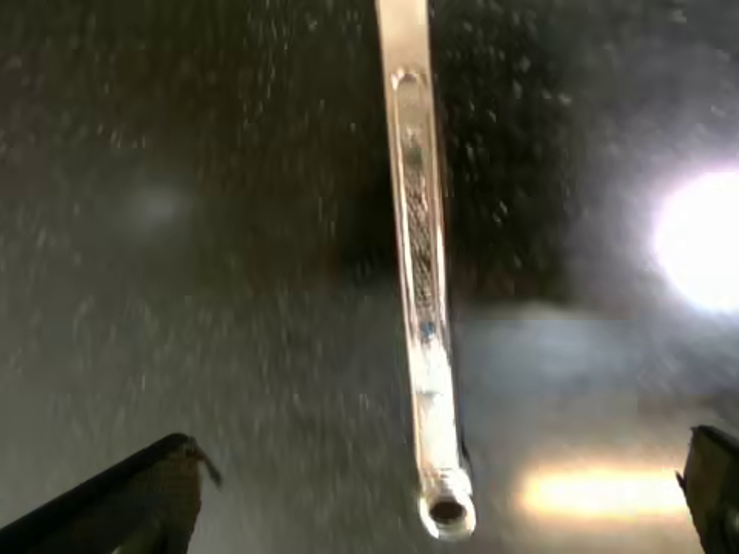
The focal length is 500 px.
**Question:** How far ahead of the fingertips is the wrench, measured along the gripper's pointing direction?
**Answer:** Roughly 5.9 centimetres.

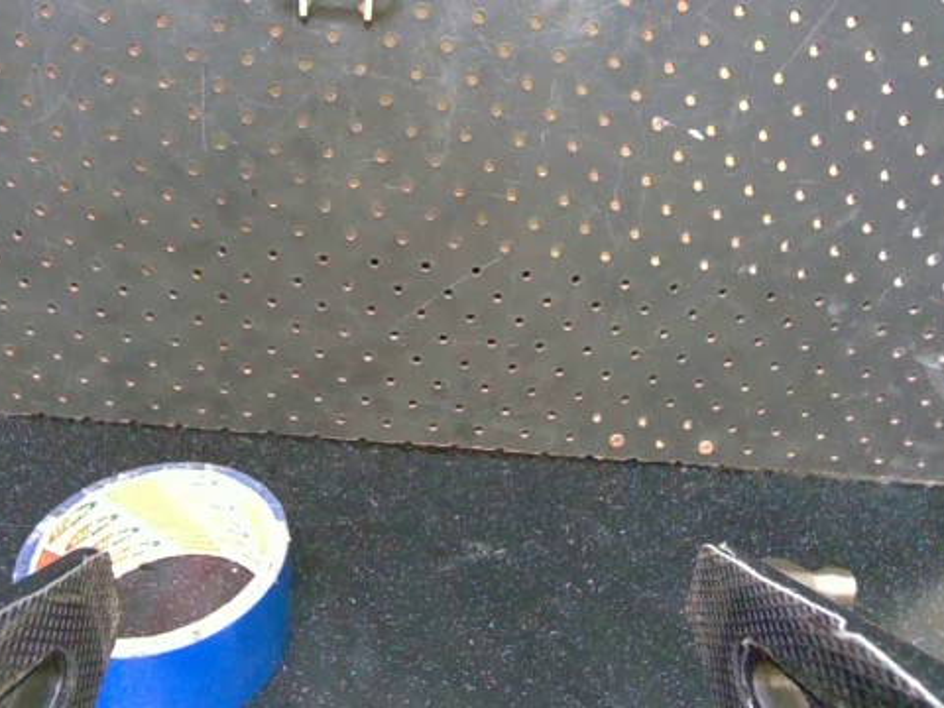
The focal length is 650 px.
**Question:** How far ahead of the fingertips is the tape roll @ (164, 571), measured along the gripper's pointing direction?
**Answer:** Roughly 12.8 centimetres.

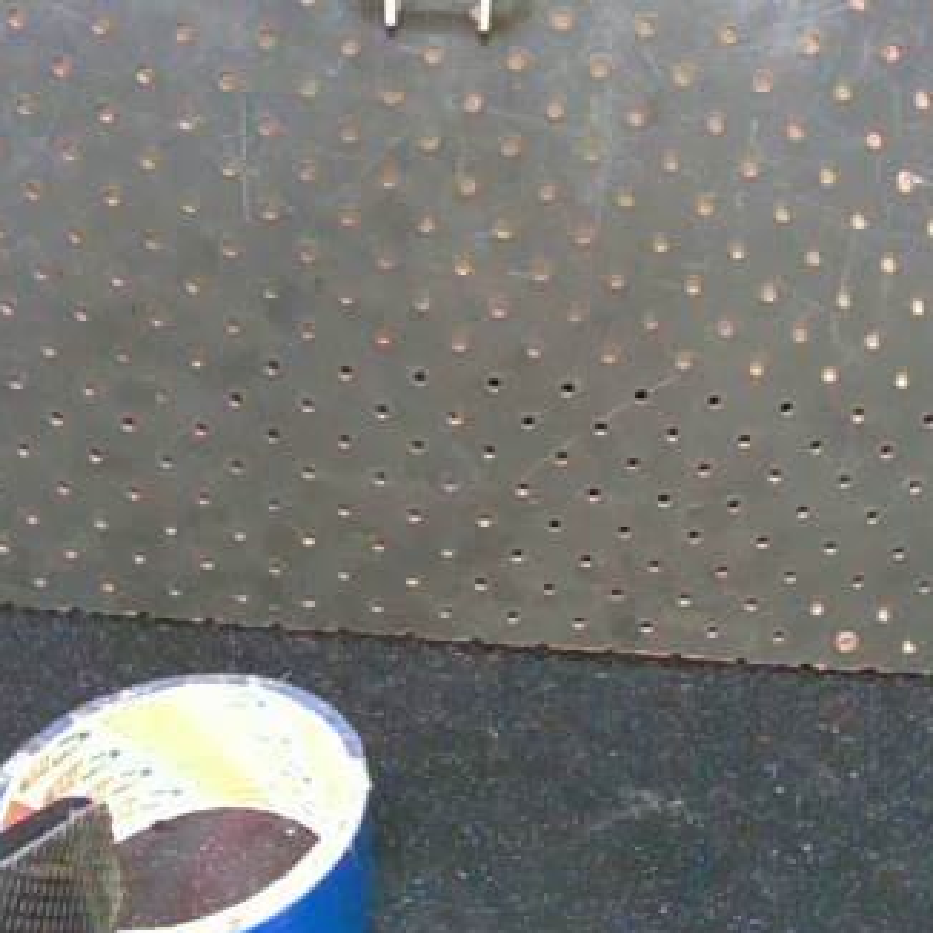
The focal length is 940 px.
**Question:** How far ahead of the fingertips is the blue tape roll @ (187, 831), measured along the gripper's pointing direction?
**Answer:** Roughly 12.8 centimetres.

